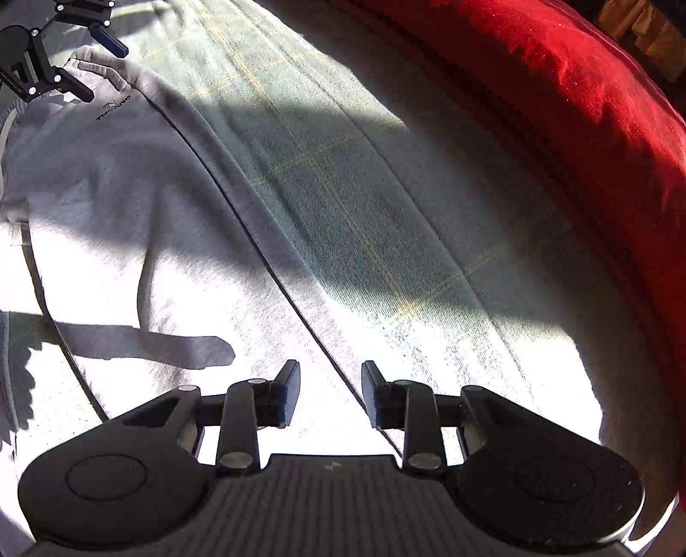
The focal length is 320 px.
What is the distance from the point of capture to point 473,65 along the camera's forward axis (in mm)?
266

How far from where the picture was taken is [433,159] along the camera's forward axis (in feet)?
0.912

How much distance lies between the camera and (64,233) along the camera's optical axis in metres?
0.222

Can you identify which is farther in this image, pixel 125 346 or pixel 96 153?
pixel 96 153

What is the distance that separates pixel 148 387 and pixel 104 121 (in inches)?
11.87

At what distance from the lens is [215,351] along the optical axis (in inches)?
8.43

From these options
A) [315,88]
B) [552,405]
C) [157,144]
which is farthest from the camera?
[315,88]

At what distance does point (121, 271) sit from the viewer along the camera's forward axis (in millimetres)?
219

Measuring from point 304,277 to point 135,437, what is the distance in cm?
18.5

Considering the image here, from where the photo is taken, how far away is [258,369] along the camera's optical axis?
0.214m

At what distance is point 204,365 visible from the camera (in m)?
0.211

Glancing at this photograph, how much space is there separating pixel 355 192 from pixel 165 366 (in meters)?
0.204

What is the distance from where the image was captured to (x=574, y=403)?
22.5cm

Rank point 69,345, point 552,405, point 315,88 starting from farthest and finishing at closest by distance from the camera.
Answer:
point 315,88 > point 552,405 > point 69,345

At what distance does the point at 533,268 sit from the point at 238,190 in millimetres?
273

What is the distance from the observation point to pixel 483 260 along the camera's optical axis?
0.253 metres

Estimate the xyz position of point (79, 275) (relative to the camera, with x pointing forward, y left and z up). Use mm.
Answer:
(213, 219, 17)

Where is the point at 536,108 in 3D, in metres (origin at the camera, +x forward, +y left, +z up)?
(0.239, -0.212, 0.194)

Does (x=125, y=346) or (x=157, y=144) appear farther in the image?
(x=157, y=144)

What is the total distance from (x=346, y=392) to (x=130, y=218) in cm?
22.9

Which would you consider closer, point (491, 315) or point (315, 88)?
point (491, 315)

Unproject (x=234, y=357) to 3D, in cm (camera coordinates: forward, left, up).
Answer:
(21.4, 6.9, -4.4)

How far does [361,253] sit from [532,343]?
0.168 metres
